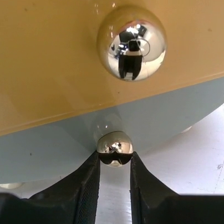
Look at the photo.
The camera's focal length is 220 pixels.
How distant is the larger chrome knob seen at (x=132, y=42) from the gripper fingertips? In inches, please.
3.5 inches
